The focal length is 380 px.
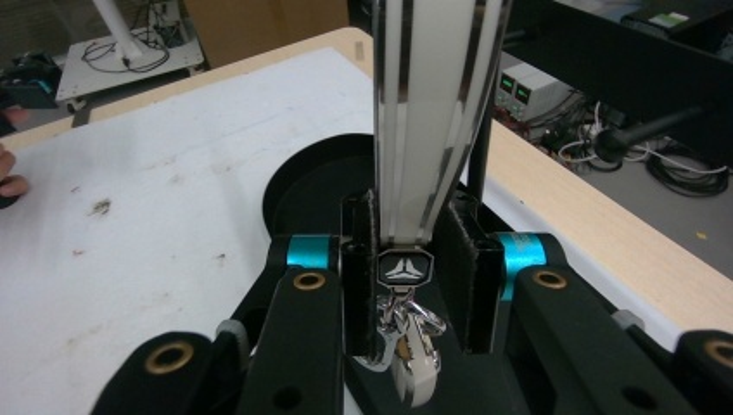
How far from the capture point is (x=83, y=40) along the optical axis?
2.203 metres

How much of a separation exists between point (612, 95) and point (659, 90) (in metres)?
0.015

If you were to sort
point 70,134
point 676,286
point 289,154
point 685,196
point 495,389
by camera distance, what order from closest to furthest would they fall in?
point 495,389 < point 676,286 < point 289,154 < point 70,134 < point 685,196

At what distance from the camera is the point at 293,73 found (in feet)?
1.718

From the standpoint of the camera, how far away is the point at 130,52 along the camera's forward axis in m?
1.915

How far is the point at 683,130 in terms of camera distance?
110 millimetres

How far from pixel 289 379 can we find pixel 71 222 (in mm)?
417

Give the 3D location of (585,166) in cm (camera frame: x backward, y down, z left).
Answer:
(-132.7, -14.2, -77.7)

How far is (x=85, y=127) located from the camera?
18.77 inches

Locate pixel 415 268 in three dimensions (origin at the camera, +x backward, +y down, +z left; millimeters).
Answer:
(-93, 15, -12)

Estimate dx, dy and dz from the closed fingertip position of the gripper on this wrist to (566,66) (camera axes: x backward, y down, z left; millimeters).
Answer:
(-27, -59, -66)

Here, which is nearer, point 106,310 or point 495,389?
point 495,389

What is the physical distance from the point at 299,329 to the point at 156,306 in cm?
28.4

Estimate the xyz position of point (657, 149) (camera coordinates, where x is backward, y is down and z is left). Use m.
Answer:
(-1.321, -0.203, -1.033)

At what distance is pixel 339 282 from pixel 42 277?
14.62 inches

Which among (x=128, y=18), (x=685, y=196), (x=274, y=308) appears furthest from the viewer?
(x=128, y=18)

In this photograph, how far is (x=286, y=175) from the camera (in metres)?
0.352

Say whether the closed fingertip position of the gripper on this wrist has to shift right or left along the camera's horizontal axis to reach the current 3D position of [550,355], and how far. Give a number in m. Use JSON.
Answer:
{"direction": "right", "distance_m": 0.019}

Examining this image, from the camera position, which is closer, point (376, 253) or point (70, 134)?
point (376, 253)

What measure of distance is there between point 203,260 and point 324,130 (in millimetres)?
192

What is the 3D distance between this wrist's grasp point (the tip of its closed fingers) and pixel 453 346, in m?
0.167

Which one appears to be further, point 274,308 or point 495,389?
point 495,389

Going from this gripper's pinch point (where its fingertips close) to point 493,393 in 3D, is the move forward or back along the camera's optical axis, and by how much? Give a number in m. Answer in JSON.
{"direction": "forward", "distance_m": 0.114}

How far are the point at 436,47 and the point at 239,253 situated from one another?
11.55 inches

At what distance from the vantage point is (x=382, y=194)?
81 mm

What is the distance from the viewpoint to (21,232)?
358 millimetres

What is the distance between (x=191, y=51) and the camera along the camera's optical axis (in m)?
1.920
